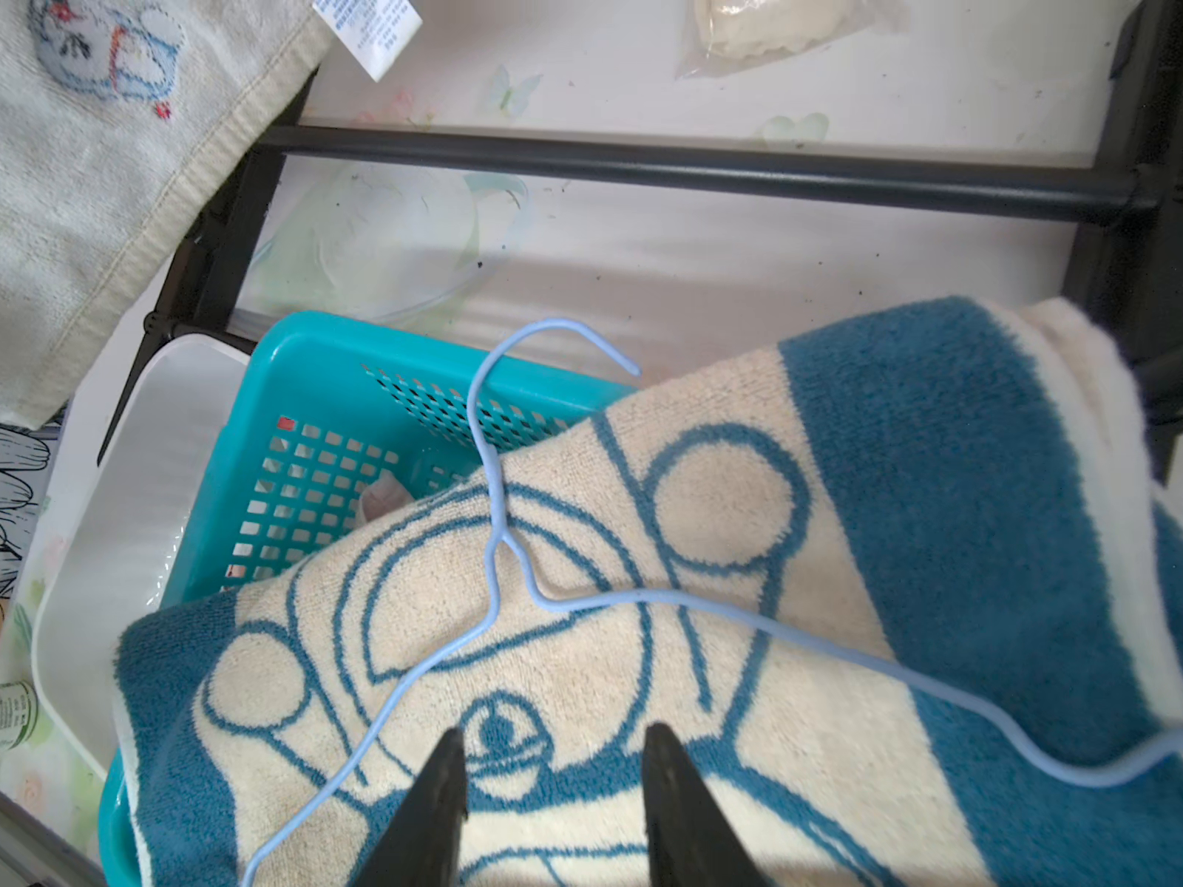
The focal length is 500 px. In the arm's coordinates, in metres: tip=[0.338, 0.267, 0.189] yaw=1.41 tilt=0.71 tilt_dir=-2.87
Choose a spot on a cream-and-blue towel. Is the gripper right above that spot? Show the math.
Cream-and-blue towel: at (889, 482)
Going straight down, the gripper lands at: (632, 668)
Error right in the image: about 0.071 m
Error up in the image: about 0.051 m
Image right, in the arm's axes = (cos(yaw), sin(yaw)) = (cos(1.41), sin(1.41)) = (0.160, 0.987)
Image up, in the arm's axes = (-sin(yaw), cos(yaw)) = (-0.987, 0.160)
Move = error right * image right + error up * image up = 0.071 * (0.160, 0.987) + 0.051 * (-0.987, 0.160) = (-0.039, 0.078) m
New position = tip + move = (0.338, 0.267) + (-0.039, 0.078) = (0.299, 0.345) m
Distance to move = sqrt((-0.039)^2 + 0.078^2) = 0.087 m
Lined up (within 0.02 m)? 0.087 >= 0.02, so no
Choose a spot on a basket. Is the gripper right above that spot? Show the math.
Basket: at (352, 401)
Going straight down, the gripper lands at: (632, 668)
Error right in the image: about -0.161 m
Error up in the image: about 0.111 m
Image right, in the arm's axes = (cos(yaw), sin(yaw)) = (cos(1.41), sin(1.41)) = (0.160, 0.987)
Image up, in the arm's axes = (-sin(yaw), cos(yaw)) = (-0.987, 0.160)
Move = error right * image right + error up * image up = -0.161 * (0.160, 0.987) + 0.111 * (-0.987, 0.160) = (-0.135, -0.141) m
New position = tip + move = (0.338, 0.267) + (-0.135, -0.141) = (0.203, 0.126) m
Distance to move = sqrt((-0.135)^2 + (-0.141)^2) = 0.195 m
Lined up (within 0.02 m)? 0.195 >= 0.02, so no
